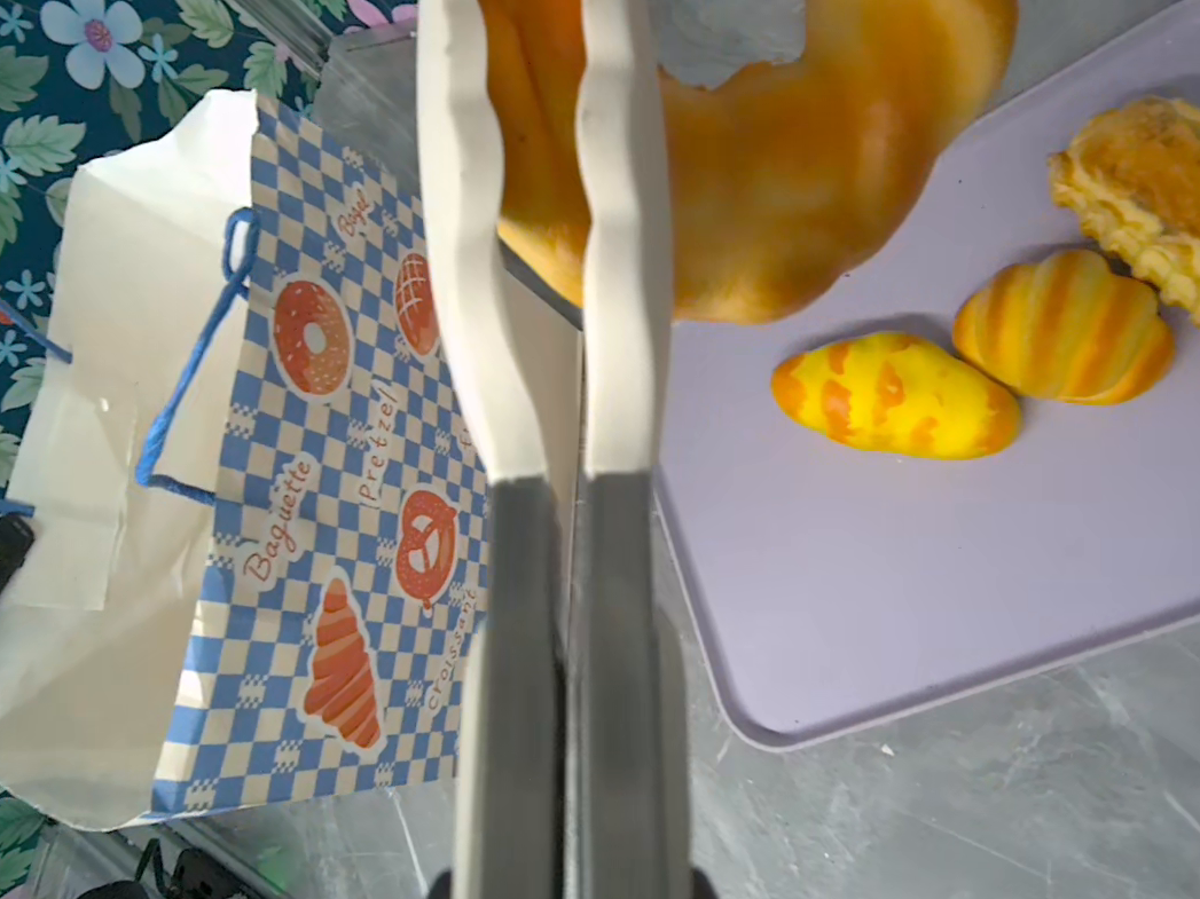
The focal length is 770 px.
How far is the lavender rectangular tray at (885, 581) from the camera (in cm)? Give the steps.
Actual span ≈ 27.8 cm
Edges: (1023, 94), (1193, 617)
Span in pixels = √((1193 - 1023)² + (617 - 94)²) = 550 px
Depth = focal length × actual span / span in pixels = 770 × 27.8 / 550 = 38.9 cm
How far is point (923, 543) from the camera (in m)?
0.413
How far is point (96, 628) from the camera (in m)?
0.392
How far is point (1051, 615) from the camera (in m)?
0.377
